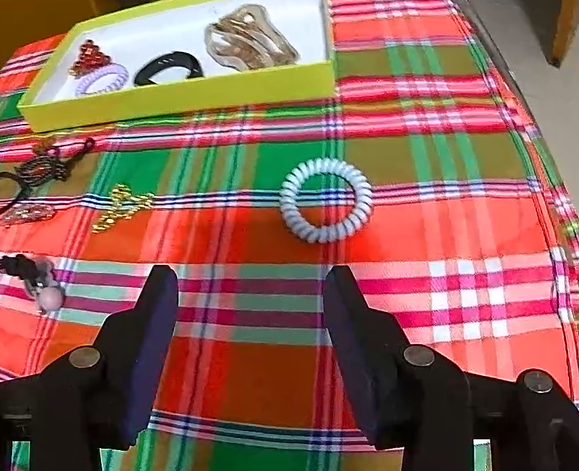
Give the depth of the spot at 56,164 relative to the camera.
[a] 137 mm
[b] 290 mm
[b]
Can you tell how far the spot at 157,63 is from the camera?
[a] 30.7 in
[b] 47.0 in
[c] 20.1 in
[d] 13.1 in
[d]
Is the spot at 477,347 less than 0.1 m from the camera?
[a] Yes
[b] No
[b]
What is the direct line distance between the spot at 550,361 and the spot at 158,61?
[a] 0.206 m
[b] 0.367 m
[b]
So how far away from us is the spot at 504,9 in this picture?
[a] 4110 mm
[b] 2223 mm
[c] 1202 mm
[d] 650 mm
[c]
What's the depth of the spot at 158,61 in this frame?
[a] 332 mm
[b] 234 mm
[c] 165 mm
[a]
